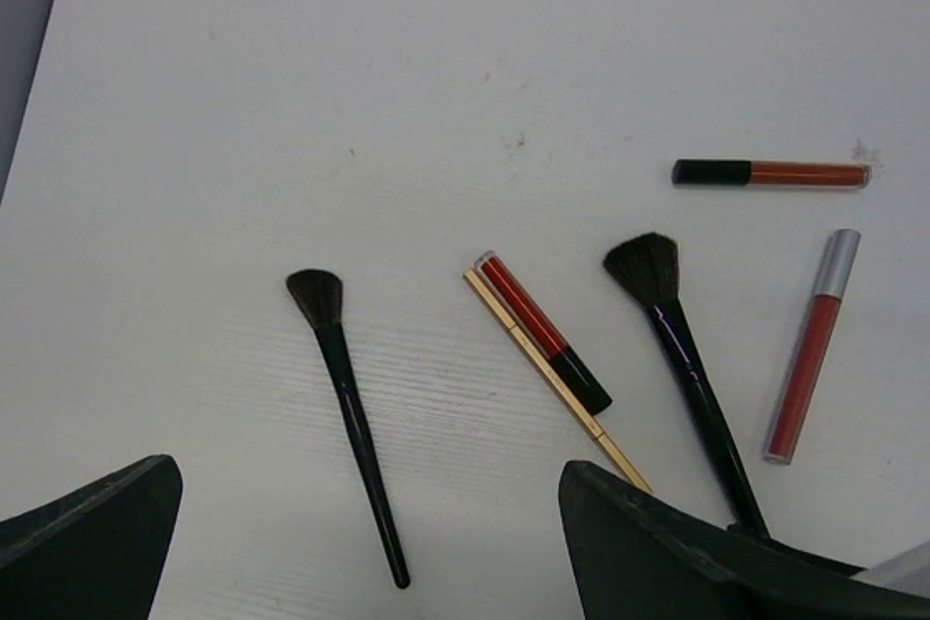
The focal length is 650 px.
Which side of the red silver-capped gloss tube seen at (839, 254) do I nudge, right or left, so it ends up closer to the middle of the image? right
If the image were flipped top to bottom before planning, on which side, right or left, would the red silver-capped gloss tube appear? right
